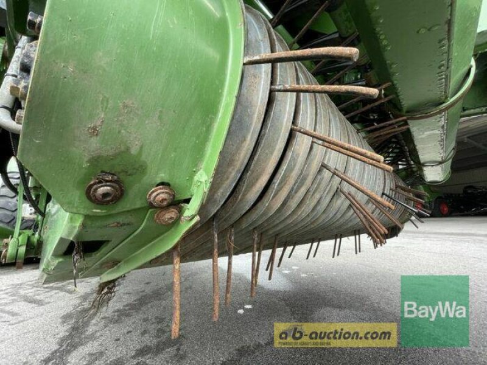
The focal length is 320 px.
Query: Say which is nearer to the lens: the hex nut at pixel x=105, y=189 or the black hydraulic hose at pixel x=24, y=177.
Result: The closer one is the hex nut.
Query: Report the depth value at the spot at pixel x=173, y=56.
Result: Looks like 26.7 centimetres.
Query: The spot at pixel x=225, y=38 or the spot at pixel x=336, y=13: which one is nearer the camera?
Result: The spot at pixel x=225, y=38 is closer.
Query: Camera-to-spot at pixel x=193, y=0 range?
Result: Somewhere near 28.3 centimetres.
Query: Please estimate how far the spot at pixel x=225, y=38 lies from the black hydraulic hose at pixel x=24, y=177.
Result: Somewhere around 44.6 centimetres.
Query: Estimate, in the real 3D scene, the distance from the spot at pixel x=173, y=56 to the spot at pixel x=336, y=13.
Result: That's roughly 34.0 centimetres.
